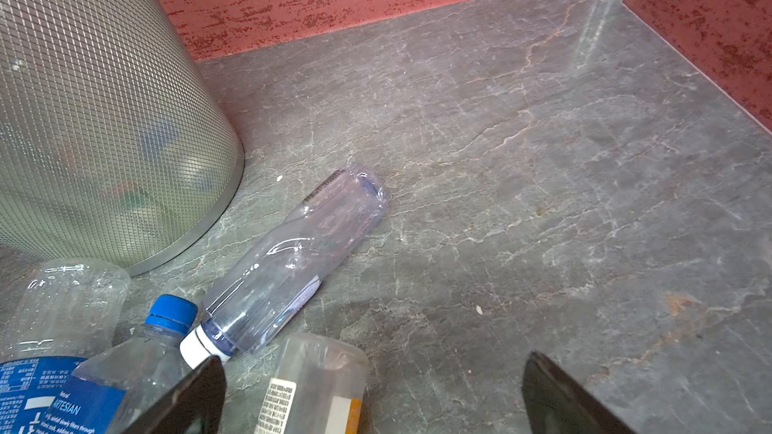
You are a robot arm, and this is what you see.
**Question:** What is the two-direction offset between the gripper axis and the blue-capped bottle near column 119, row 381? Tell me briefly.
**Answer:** 14.9 cm left and 8.8 cm down in the tool frame.

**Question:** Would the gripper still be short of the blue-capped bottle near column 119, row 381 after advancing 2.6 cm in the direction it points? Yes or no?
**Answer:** yes

